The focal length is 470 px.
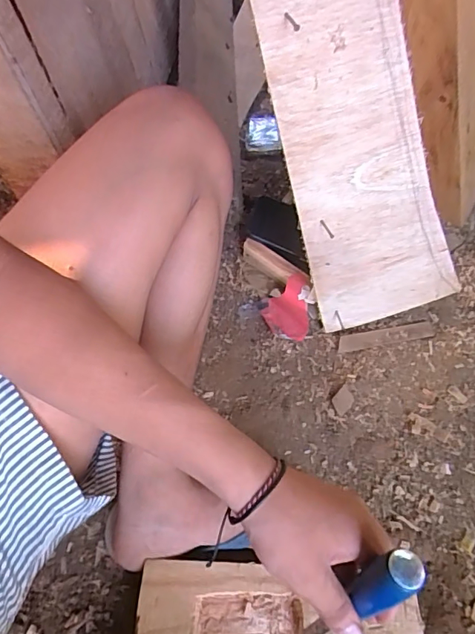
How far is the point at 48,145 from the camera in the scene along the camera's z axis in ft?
1.715

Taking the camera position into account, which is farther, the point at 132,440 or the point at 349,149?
the point at 349,149

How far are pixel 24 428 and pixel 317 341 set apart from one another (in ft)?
1.375

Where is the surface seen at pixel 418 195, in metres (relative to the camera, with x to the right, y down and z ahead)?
(0.195, -0.130, 0.502)

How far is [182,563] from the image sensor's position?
466 millimetres

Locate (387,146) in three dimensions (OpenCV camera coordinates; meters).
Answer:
(0.145, -0.165, 0.453)

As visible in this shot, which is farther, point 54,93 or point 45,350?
point 54,93

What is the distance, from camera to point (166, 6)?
86.9cm

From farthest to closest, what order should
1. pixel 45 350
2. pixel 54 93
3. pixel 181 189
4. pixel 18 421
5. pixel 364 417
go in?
pixel 364 417
pixel 54 93
pixel 181 189
pixel 18 421
pixel 45 350

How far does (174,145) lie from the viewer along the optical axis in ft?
1.223

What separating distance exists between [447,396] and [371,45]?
418mm

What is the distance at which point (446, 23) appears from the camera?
1.650 feet

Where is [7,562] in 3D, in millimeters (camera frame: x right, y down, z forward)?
(-159, 169, 322)

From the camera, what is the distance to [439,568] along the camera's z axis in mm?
502

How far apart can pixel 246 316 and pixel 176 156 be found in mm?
332

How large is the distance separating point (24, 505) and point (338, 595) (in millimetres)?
222

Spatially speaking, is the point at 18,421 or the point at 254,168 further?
the point at 254,168

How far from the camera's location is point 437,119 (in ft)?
1.991

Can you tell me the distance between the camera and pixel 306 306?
64.5cm

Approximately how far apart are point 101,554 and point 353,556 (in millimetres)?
344

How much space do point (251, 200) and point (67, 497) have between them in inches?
20.82

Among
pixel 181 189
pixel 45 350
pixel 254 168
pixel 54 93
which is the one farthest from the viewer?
pixel 254 168

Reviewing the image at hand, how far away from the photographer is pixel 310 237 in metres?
0.525
